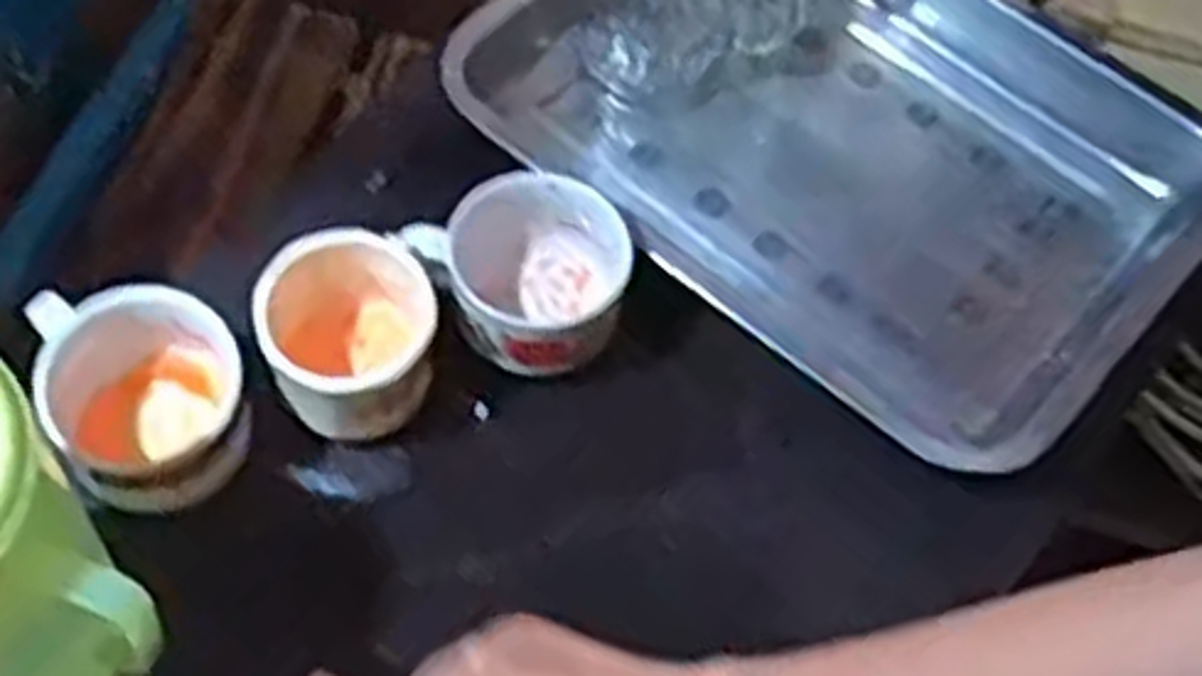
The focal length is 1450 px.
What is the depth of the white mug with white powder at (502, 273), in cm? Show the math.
Edge pixels: (479, 183), (595, 357)
Physical size ~ 9.9 cm
Size in pixels = sqrt((595 - 479)**2 + (357 - 183)**2) = 209 px
Depth = focal length * physical size / size in pixels = 1450 * 9.9 / 209 = 68.7 cm
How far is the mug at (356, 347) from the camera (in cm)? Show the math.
Edge pixels: (344, 227), (344, 441)
Physical size ~ 9.8 cm
Size in pixels = 441 - 227 = 214 px
Depth = focal length * physical size / size in pixels = 1450 * 9.8 / 214 = 66.4 cm
